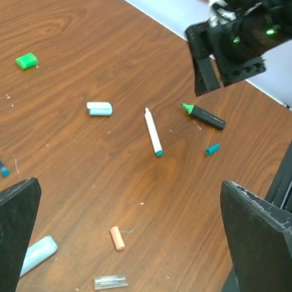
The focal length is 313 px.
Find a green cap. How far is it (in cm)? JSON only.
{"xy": [26, 61], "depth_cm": 57.4}
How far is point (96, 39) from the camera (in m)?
0.687
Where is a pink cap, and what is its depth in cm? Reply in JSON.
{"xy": [116, 237], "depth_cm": 42.7}
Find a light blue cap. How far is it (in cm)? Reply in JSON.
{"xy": [38, 254], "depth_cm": 38.3}
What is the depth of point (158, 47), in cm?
73.2
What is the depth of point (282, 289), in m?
0.082
